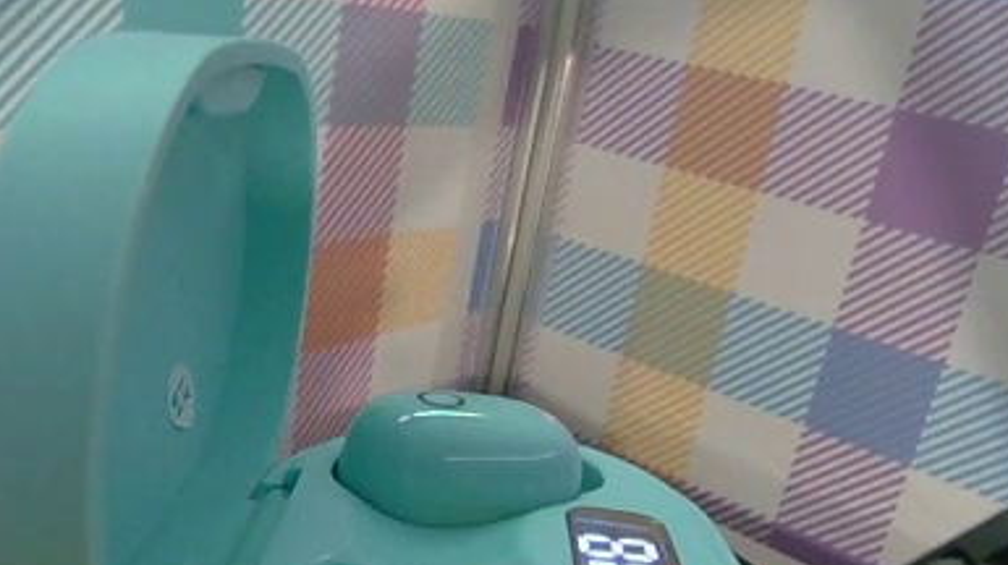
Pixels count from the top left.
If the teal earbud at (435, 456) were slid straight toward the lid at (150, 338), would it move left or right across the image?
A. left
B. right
A
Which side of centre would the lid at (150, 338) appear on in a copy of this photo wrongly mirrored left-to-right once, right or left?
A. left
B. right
B
